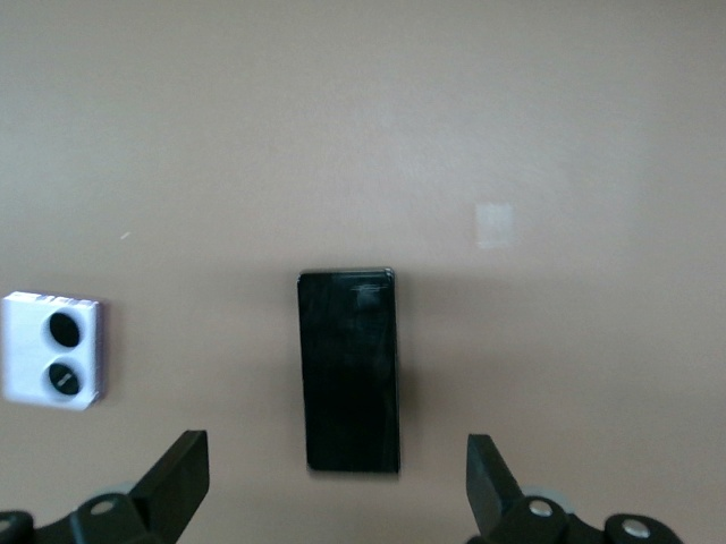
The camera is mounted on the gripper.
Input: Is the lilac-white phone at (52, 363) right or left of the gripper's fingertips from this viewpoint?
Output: Left.
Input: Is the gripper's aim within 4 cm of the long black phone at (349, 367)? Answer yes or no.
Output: Yes.
